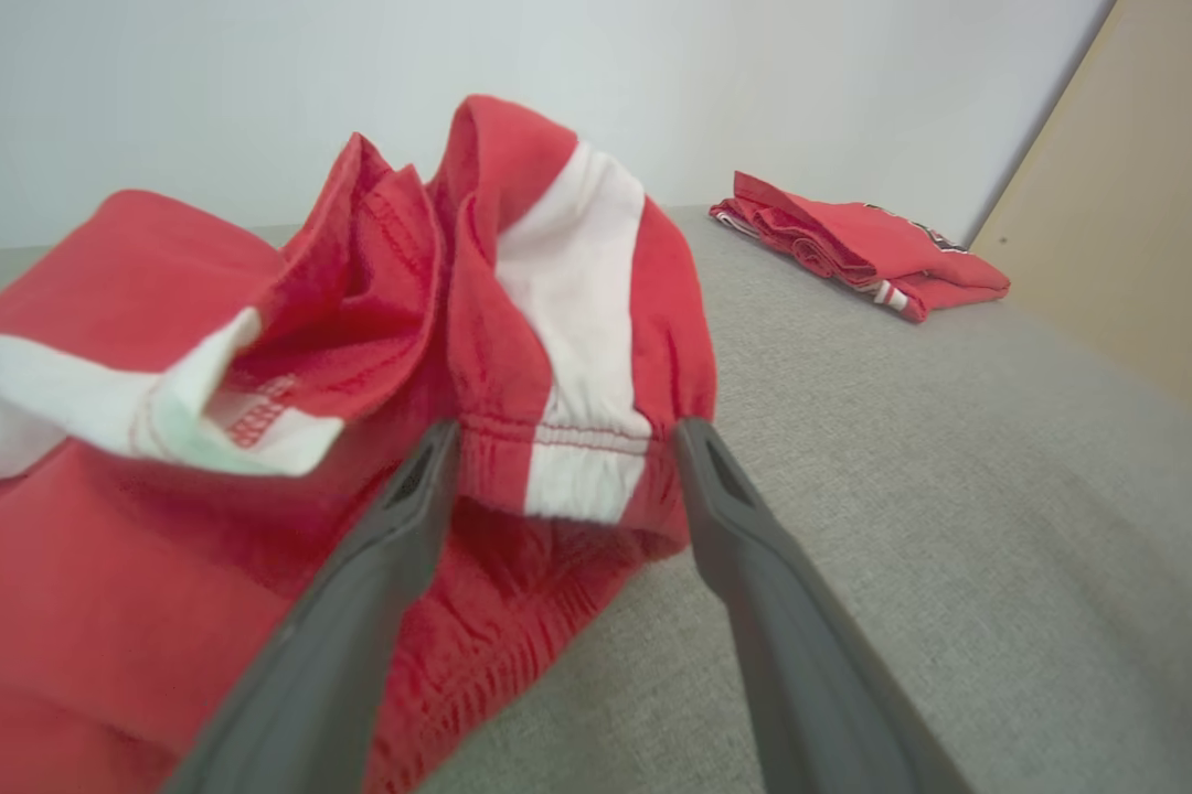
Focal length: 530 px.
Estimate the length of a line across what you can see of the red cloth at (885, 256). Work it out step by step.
Actual span ≈ 20.5 cm
Endpoints: (734, 184), (977, 301)
Apparent span = √((977 − 734)² + (301 − 184)²) = 270 px
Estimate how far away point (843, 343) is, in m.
0.297
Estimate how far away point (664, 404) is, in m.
0.117
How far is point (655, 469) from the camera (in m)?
0.114
